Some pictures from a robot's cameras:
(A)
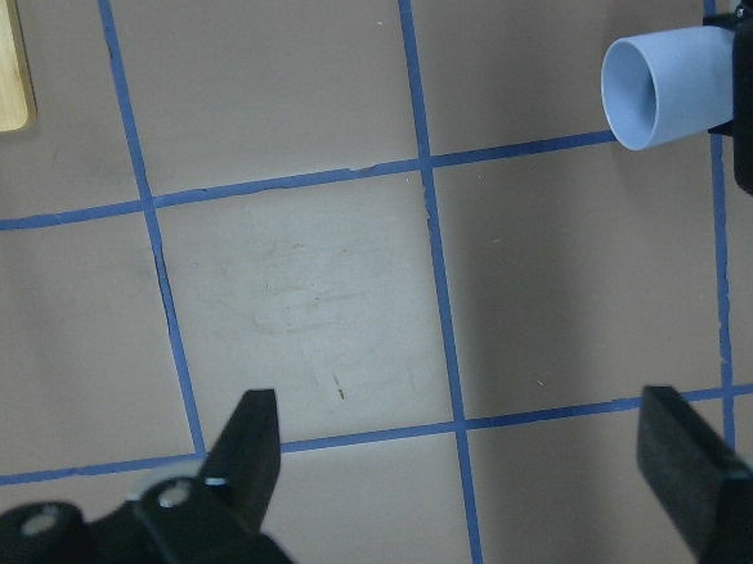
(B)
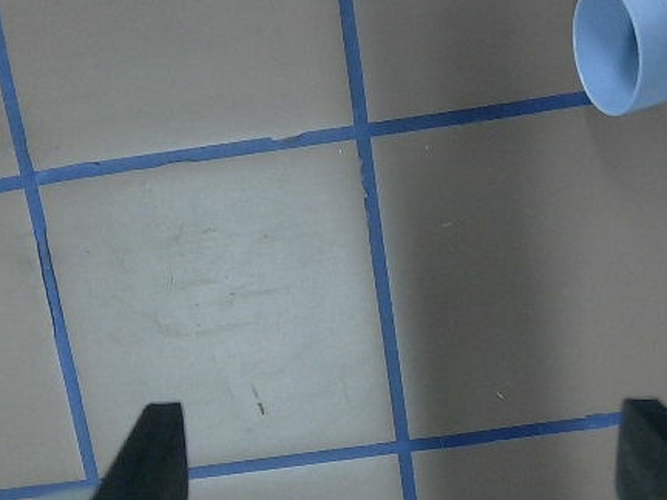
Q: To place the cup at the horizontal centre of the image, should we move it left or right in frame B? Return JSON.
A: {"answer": "left"}
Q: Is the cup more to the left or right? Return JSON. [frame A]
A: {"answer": "right"}
